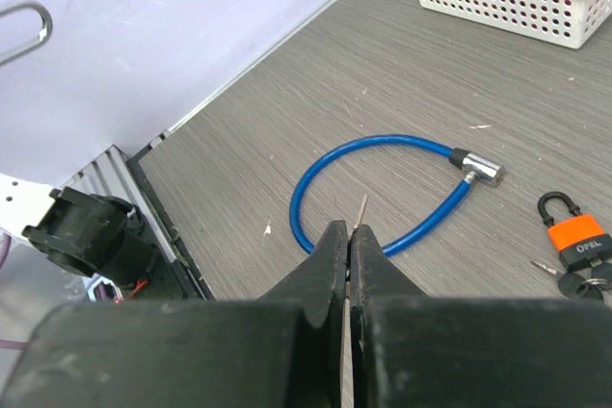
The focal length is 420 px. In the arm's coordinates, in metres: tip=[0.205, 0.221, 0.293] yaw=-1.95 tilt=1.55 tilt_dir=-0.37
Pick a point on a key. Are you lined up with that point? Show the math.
Key: pixel (575, 287)
Where the gripper would land if lowered straight down: (458, 394)
Error right in the image ≈ 0.116 m
Error up in the image ≈ 0.074 m
Image right, in the arm's axes = (cos(yaw), sin(yaw)) = (cos(-1.95), sin(-1.95)) = (-0.370, -0.929)
Image up, in the arm's axes = (-sin(yaw), cos(yaw)) = (0.929, -0.370)
Move = error right × image right + error up × image up = 0.116 × (-0.370, -0.929) + 0.074 × (0.929, -0.370) = (0.026, -0.135) m
New position = tip + move = (0.205, 0.221) + (0.026, -0.135) = (0.231, 0.086) m
Distance to move = √(0.026² + (-0.135)²) = 0.137 m
Lined up (within 0.02 m)? 0.137 ≥ 0.02, so no
